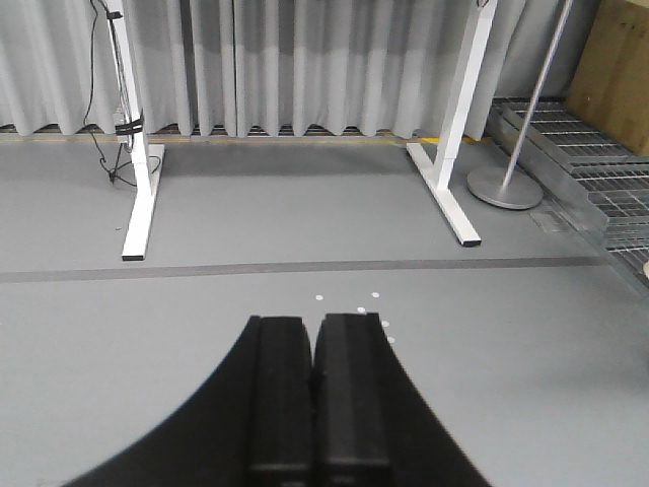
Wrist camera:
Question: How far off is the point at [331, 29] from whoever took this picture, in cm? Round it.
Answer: 191 cm.

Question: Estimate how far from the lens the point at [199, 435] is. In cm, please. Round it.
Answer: 8 cm.

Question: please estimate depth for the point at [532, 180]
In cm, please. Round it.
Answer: 195 cm.

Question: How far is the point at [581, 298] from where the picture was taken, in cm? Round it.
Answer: 146 cm.

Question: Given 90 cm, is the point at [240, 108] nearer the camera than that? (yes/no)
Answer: No.

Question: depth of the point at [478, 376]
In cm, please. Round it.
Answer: 121 cm.

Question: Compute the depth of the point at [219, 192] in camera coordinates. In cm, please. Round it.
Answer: 180 cm.

